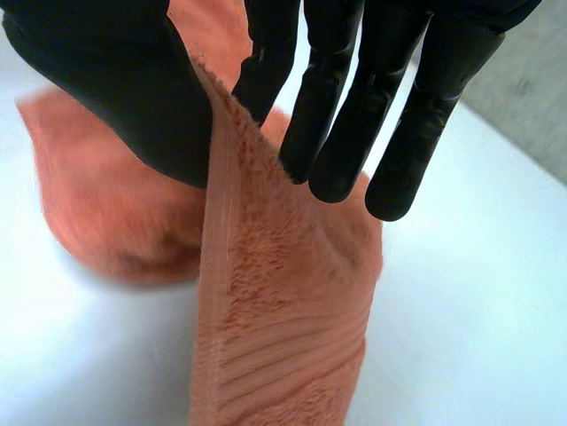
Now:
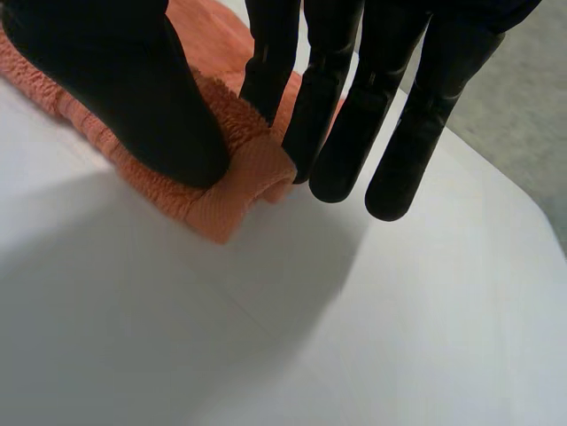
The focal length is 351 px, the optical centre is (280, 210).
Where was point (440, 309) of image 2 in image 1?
out of view
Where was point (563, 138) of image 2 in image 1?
out of view
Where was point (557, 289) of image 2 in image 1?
out of view
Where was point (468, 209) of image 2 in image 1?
out of view
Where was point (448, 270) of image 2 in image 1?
out of view
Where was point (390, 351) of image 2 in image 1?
out of view
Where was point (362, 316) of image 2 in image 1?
out of view
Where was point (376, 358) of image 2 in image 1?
out of view
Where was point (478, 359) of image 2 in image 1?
out of view
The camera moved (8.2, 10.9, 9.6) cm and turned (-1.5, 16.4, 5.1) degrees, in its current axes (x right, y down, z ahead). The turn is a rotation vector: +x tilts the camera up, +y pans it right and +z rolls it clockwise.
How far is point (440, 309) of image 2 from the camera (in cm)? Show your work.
In image 1: out of view, so can't triangulate
Estimated depth ≈ 22.3 cm
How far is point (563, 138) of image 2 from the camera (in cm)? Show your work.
In image 1: out of view, so can't triangulate
Estimated depth ≈ 49.4 cm
